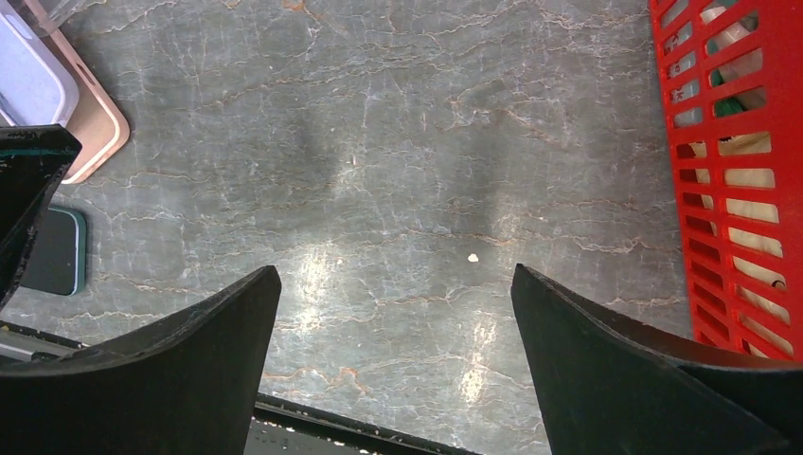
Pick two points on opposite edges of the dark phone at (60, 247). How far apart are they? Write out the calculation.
Real size ≈ 7.2 cm
Edge pixels: (50, 292), (69, 209)
Apparent size = sqrt((69 - 50)^2 + (292 - 209)^2) = 85 px
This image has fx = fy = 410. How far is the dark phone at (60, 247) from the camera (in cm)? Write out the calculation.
Depth = focal length * real size / apparent size = 410 * 7.2 / 85 = 34.7 cm
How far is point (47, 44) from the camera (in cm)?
30.2
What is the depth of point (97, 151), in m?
0.315
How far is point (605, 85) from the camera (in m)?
0.267
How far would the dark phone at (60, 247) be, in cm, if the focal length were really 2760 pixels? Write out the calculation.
Depth = focal length * real size / apparent size = 2760 * 7.2 / 85 = 233.8 cm
